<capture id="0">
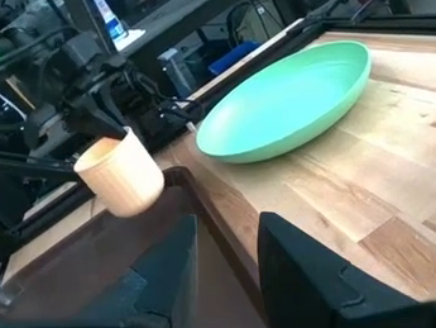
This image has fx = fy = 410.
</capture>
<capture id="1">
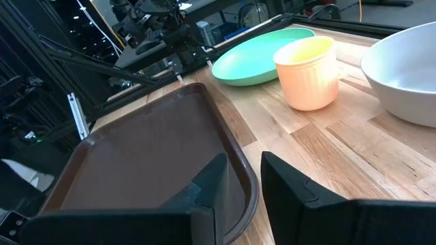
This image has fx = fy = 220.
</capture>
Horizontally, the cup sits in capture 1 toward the right.
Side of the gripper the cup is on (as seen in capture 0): left
